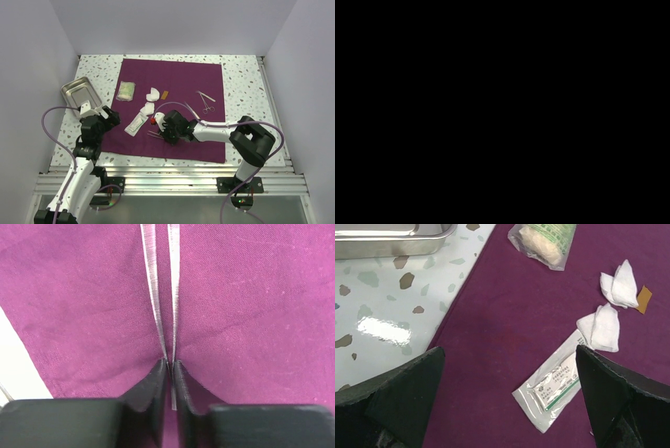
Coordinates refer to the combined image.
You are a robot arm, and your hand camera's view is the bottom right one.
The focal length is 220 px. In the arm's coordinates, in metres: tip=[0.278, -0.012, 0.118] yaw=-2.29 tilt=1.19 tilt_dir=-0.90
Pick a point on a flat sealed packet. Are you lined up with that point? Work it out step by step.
Flat sealed packet: pixel (556, 388)
Where the gripper would land if lowered straight down: (473, 362)
Offset right in the image: about 0.102 m
Offset up in the image: about -0.027 m
Image right, in the arm's axes = (cos(yaw), sin(yaw)) = (cos(-2.29), sin(-2.29)) = (-0.659, -0.752)
Image up, in the arm's axes = (-sin(yaw), cos(yaw)) = (0.752, -0.659)
Move = offset right * image right + offset up * image up = 0.102 * (-0.659, -0.752) + (-0.027) * (0.752, -0.659) = (-0.088, -0.059) m
New position = tip + move = (0.278, -0.012) + (-0.088, -0.059) = (0.190, -0.071) m
Distance to move = sqrt((-0.088)^2 + (-0.059)^2) = 0.106 m
Lined up (within 0.02 m)? 0.106 >= 0.02, so no
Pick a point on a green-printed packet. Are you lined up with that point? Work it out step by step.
Green-printed packet: pixel (546, 226)
Where the gripper would land if lowered straight down: (473, 362)
Offset right in the image: about 0.081 m
Offset up in the image: about 0.182 m
Image right, in the arm's axes = (cos(yaw), sin(yaw)) = (cos(-2.29), sin(-2.29)) = (-0.659, -0.752)
Image up, in the arm's axes = (-sin(yaw), cos(yaw)) = (0.752, -0.659)
Move = offset right * image right + offset up * image up = 0.081 * (-0.659, -0.752) + 0.182 * (0.752, -0.659) = (0.083, -0.181) m
New position = tip + move = (0.278, -0.012) + (0.083, -0.181) = (0.361, -0.193) m
Distance to move = sqrt(0.083^2 + (-0.181)^2) = 0.199 m
Lined up (within 0.02 m)? 0.199 >= 0.02, so no
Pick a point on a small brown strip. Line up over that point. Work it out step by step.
Small brown strip: pixel (644, 300)
Where the gripper would land if lowered straight down: (473, 362)
Offset right in the image: about 0.299 m
Offset up in the image: about 0.118 m
Image right, in the arm's axes = (cos(yaw), sin(yaw)) = (cos(-2.29), sin(-2.29)) = (-0.659, -0.752)
Image up, in the arm's axes = (-sin(yaw), cos(yaw)) = (0.752, -0.659)
Move = offset right * image right + offset up * image up = 0.299 * (-0.659, -0.752) + 0.118 * (0.752, -0.659) = (-0.108, -0.303) m
New position = tip + move = (0.278, -0.012) + (-0.108, -0.303) = (0.170, -0.315) m
Distance to move = sqrt((-0.108)^2 + (-0.303)^2) = 0.322 m
Lined up before moving (within 0.02 m)? 0.322 >= 0.02, so no
